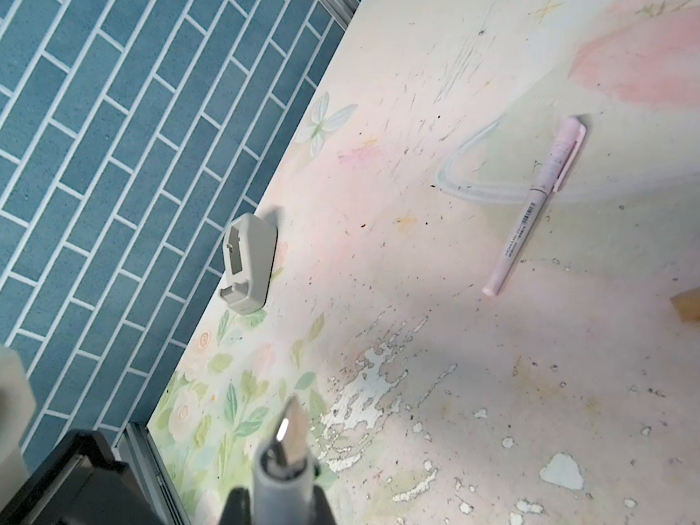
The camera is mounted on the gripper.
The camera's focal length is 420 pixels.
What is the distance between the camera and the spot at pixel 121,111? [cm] Estimated at 53.7cm.
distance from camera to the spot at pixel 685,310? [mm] Looks like 265mm.
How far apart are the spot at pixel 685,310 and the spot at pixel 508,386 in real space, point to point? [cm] It's about 10.1cm.
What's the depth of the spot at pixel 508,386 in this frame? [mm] 309mm, roughly.
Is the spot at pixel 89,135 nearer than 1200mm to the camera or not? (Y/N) Y
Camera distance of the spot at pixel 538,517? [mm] It's about 268mm away.
